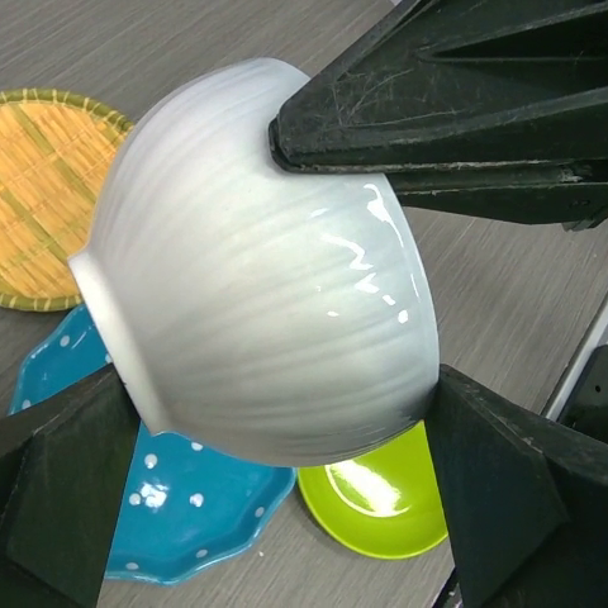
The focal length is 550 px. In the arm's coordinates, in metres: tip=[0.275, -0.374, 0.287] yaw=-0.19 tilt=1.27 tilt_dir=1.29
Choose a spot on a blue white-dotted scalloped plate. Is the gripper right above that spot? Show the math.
Blue white-dotted scalloped plate: pixel (202, 499)
Going straight down, the gripper lands at: (278, 372)
Offset right in the image ≈ 0.016 m (measured in the arm's xy plane; from this camera angle, the point appears left of the landing spot)
Offset up in the image ≈ -0.022 m
Image right, in the arm's axes = (cos(yaw), sin(yaw)) = (cos(-0.19), sin(-0.19)) = (0.982, -0.189)
Image up, in the arm's axes = (-sin(yaw), cos(yaw)) = (0.189, 0.982)
Move = offset right × image right + offset up × image up = 0.016 × (0.982, -0.189) + (-0.022) × (0.189, 0.982) = (0.012, -0.025) m
New position = tip + move = (0.275, -0.374) + (0.012, -0.025) = (0.287, -0.399) m
Length of the move = √(0.012² + (-0.025)²) = 0.028 m
Lined up (within 0.02 m)? 0.028 ≥ 0.02, so no
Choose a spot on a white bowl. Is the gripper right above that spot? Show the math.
White bowl: pixel (247, 266)
Going straight down, the gripper lands at: (278, 372)
Offset right in the image ≈ -0.018 m
Offset up in the image ≈ 0.010 m
Image right, in the arm's axes = (cos(yaw), sin(yaw)) = (cos(-0.19), sin(-0.19)) = (0.982, -0.189)
Image up, in the arm's axes = (-sin(yaw), cos(yaw)) = (0.189, 0.982)
Move = offset right × image right + offset up × image up = -0.018 × (0.982, -0.189) + 0.010 × (0.189, 0.982) = (-0.016, 0.013) m
New position = tip + move = (0.275, -0.374) + (-0.016, 0.013) = (0.259, -0.361) m
Length of the move = √((-0.016)² + 0.013²) = 0.021 m
Lined up (within 0.02 m)? 0.021 ≥ 0.02, so no
